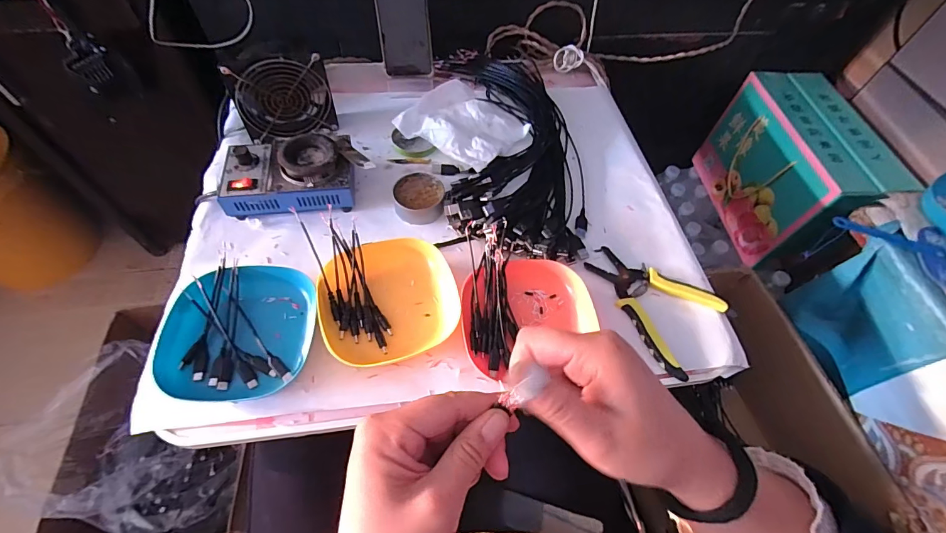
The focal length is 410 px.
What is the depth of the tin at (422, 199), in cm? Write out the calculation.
Opposite edges: (392, 193), (445, 193)
Real size ≈ 6.7 cm
Size in pixels = 445 - 392 = 53 px
Depth = focal length × real size / size in pixels = 410 × 6.7 / 53 = 51.8 cm
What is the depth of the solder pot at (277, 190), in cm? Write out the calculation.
Opposite edges: (219, 181), (354, 170)
Real size ≈ 16.8 cm
Size in pixels = √((354 - 219)² + (181 - 170)²) = 135 px
Depth = focal length × real size / size in pixels = 410 × 16.8 / 135 = 51.0 cm
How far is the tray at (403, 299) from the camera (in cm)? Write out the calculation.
Opposite edges: (317, 302), (460, 302)
Real size ≈ 15.4 cm
Size in pixels = 460 - 317 = 143 px
Depth = focal length × real size / size in pixels = 410 × 15.4 / 143 = 44.2 cm
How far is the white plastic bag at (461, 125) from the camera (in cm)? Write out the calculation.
Opposite edges: (419, 98), (523, 149)
Real size ≈ 16.9 cm
Size in pixels = √((523 - 419)² + (149 - 98)²) = 116 px
Depth = focal length × real size / size in pixels = 410 × 16.9 / 116 = 59.7 cm
